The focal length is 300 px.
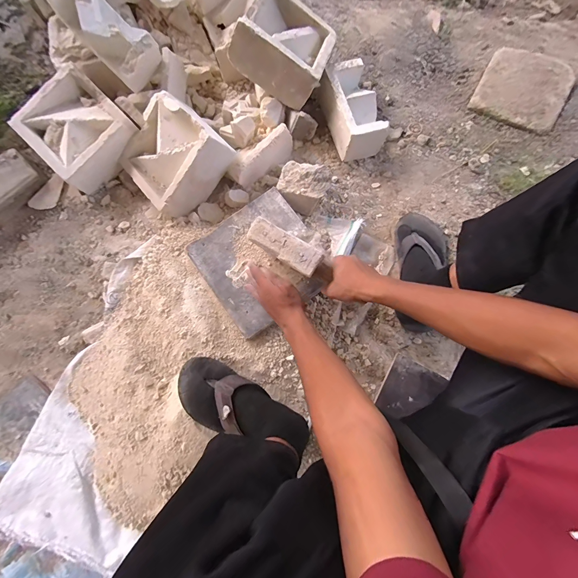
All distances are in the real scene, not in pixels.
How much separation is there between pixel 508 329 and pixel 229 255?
50.2 centimetres

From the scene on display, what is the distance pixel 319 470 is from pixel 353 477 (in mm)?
48

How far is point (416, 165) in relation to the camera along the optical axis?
77.3 cm

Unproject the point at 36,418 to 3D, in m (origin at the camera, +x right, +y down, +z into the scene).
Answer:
(-0.533, 0.274, 0.642)

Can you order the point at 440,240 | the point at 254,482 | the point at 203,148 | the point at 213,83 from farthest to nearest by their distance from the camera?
the point at 213,83 → the point at 440,240 → the point at 203,148 → the point at 254,482

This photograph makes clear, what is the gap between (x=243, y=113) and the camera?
75.8 centimetres

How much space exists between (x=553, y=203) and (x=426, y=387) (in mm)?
335

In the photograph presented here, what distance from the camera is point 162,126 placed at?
0.672m

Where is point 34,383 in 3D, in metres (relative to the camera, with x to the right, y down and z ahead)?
(-0.557, 0.206, 0.665)

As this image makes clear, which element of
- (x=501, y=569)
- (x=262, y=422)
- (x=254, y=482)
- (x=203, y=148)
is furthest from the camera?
(x=203, y=148)

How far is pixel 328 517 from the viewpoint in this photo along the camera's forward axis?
27.0 cm

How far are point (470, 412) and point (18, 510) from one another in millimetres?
821

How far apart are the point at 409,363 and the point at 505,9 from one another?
138.4 cm

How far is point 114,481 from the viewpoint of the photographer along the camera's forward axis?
23.60 inches

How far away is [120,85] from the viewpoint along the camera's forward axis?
76.4cm

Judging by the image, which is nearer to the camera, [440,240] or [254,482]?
[254,482]

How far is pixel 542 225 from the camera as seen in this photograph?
39.5 cm

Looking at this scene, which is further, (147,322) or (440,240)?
(440,240)

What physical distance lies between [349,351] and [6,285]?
2.663ft

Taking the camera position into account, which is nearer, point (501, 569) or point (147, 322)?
point (501, 569)

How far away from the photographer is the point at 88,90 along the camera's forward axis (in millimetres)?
712

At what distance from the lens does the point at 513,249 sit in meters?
0.429

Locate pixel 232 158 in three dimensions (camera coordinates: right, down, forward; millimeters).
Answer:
(-127, -291, 679)
